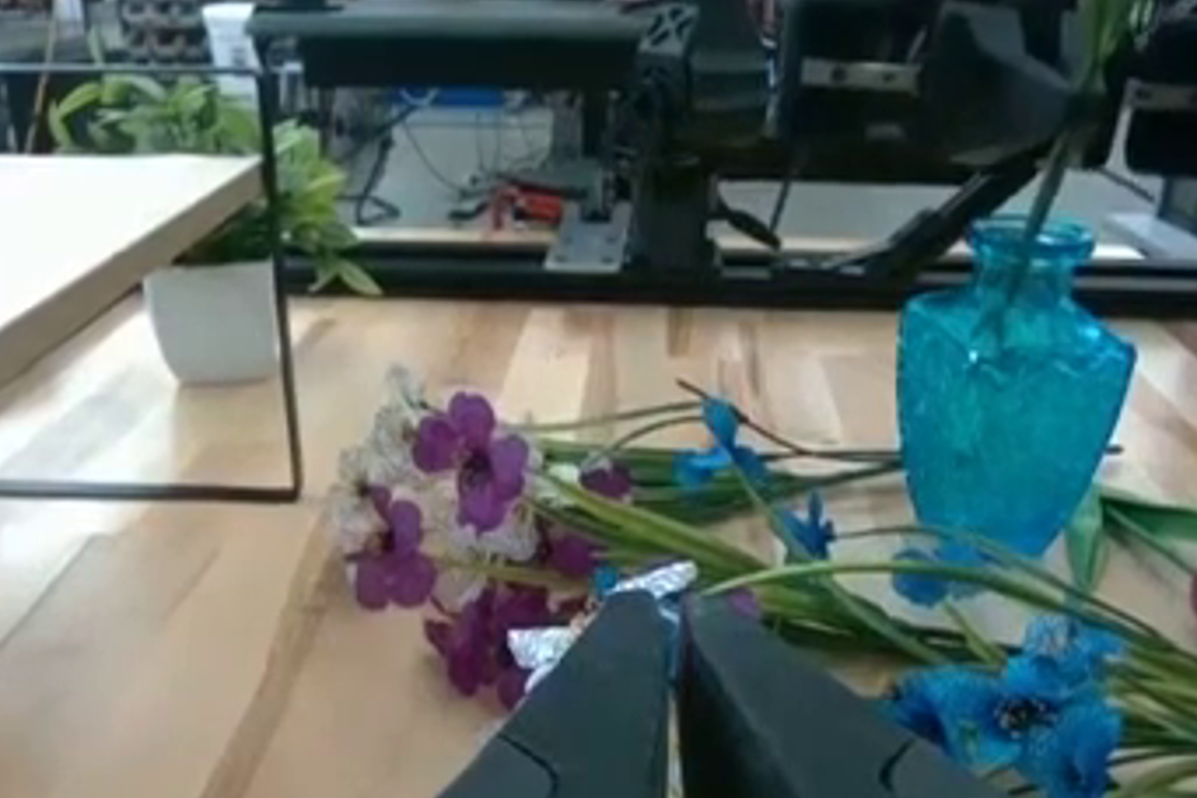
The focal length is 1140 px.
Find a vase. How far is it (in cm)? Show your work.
Pixel: (1016, 365)
Edge pixels: (964, 529), (1051, 223)
Span in pixels = sqrt((1051 - 964)^2 + (529 - 223)^2) = 318 px
True span: about 12.3 cm
Depth = focal length * true span / span in pixels = 1140 * 12.3 / 318 = 44.1 cm
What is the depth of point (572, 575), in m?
0.397
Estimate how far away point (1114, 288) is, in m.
0.801
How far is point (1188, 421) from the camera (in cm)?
64.1
